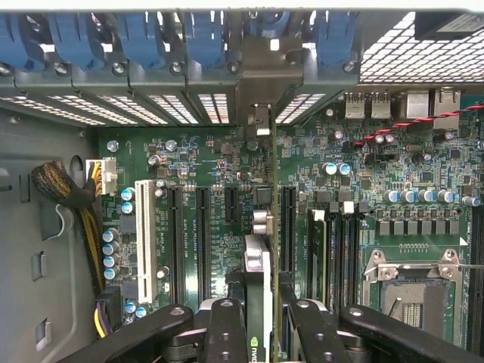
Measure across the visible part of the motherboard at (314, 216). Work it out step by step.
Actual size ≈ 27.6 cm
Opposite edges: (102, 202), (472, 228)
Size in the image = √((472 − 102)² + (228 − 202)²) = 371 px
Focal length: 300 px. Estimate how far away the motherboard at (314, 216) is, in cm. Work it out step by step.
Distance from the camera = focal length × actual size / size in the image = 300 × 27.6 / 371 = 22.3 cm
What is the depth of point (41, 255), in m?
0.162
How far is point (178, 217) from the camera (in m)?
0.216
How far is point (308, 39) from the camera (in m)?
0.101
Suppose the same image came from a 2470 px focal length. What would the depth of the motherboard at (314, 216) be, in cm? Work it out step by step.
Distance from the camera = focal length × actual size / size in the image = 2470 × 27.6 / 371 = 183.8 cm
